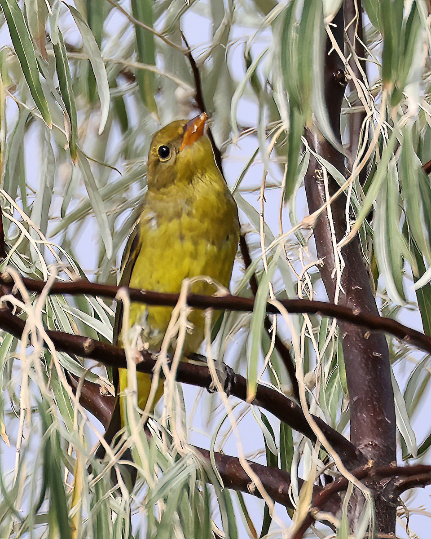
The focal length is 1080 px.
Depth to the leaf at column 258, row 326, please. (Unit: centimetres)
It's about 40.2 centimetres away.
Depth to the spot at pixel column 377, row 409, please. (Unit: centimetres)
It's about 51.4 centimetres away.
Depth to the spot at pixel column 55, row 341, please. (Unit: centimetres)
It's about 41.9 centimetres away.
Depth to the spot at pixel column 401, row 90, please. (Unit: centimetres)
It's about 41.0 centimetres away.
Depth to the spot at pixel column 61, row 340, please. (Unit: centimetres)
It's about 41.6 centimetres away.
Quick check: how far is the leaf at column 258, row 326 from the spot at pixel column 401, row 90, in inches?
Estimated: 4.1 inches.
